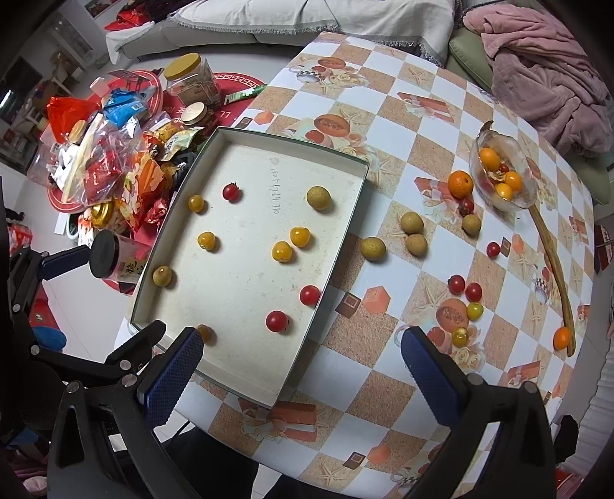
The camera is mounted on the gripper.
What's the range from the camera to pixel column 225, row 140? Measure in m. 0.294 meters
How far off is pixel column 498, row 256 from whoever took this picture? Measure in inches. 9.4 inches
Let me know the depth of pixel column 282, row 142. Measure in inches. 10.5 inches
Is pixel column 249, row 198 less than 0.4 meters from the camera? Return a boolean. true
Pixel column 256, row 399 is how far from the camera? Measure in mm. 216 millimeters
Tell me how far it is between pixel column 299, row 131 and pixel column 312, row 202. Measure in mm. 125 millimeters
